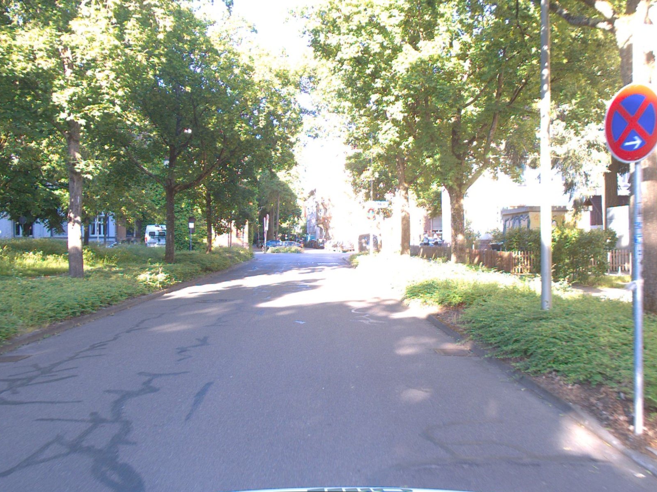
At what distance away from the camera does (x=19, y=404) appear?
6.61 meters

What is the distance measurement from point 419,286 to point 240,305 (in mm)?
4550

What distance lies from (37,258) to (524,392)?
25.4 m

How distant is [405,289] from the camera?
1877cm

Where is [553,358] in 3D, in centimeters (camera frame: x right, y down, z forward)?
(249, 118, 736)

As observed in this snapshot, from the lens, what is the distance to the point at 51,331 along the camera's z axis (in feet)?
38.4

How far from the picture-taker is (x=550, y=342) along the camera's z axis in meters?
7.66

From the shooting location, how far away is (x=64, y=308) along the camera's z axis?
507 inches

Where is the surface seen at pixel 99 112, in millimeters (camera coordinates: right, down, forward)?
(-5601, -3115, 16175)

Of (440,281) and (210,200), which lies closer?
(440,281)

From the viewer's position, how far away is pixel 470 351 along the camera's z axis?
380 inches

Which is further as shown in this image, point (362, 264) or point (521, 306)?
point (362, 264)

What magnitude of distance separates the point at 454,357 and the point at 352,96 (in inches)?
390

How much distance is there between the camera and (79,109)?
16425 millimetres

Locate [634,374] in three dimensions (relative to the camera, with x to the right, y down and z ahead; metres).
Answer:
(2.58, 1.03, 5.60)

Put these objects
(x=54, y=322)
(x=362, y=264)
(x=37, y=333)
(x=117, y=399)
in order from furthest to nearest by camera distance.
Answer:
(x=362, y=264), (x=54, y=322), (x=37, y=333), (x=117, y=399)

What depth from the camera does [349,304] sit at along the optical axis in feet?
53.9

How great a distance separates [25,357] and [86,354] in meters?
0.91

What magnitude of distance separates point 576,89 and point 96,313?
472 inches

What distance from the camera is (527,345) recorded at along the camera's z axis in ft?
26.0

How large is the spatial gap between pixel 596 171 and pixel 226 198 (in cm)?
1901

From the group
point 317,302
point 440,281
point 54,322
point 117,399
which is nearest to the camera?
point 117,399

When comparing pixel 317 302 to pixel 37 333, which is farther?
pixel 317 302
